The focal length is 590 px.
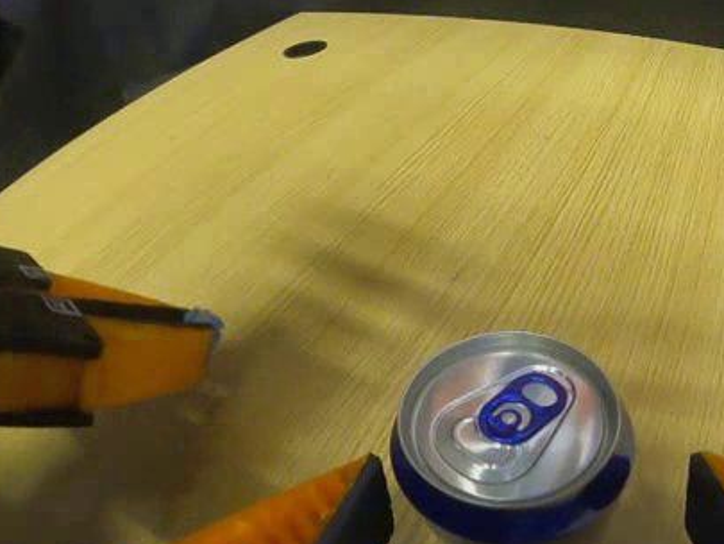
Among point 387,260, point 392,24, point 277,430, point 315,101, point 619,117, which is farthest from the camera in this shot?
point 392,24

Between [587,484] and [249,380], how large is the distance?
8.13 inches

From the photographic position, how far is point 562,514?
0.367 ft

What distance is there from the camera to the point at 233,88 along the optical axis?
1.912 feet

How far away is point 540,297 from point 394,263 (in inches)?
3.45

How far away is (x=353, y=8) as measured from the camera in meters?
0.68

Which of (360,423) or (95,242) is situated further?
(95,242)

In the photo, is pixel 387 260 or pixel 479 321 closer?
pixel 479 321

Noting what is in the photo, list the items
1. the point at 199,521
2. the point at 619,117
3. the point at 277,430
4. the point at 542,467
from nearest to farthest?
1. the point at 542,467
2. the point at 199,521
3. the point at 277,430
4. the point at 619,117

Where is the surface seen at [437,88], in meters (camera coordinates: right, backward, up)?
(0.061, -0.485, 0.184)

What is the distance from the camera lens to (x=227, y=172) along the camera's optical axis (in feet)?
1.48

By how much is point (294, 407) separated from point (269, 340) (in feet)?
0.17

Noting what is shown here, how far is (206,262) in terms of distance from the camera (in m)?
0.37

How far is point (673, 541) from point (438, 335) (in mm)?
155

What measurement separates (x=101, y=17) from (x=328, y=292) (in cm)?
64.3

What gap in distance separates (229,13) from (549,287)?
0.66 meters

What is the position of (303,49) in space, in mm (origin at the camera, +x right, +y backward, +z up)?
(-82, -628, 288)

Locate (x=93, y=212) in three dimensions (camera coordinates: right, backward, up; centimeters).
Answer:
(-23.8, -45.9, 5.1)

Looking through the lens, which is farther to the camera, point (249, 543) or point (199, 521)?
point (199, 521)

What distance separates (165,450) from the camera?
26.8 centimetres

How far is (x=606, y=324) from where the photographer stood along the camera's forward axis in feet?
0.85

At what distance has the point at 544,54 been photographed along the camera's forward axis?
504mm

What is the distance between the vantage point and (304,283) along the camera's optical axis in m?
0.33
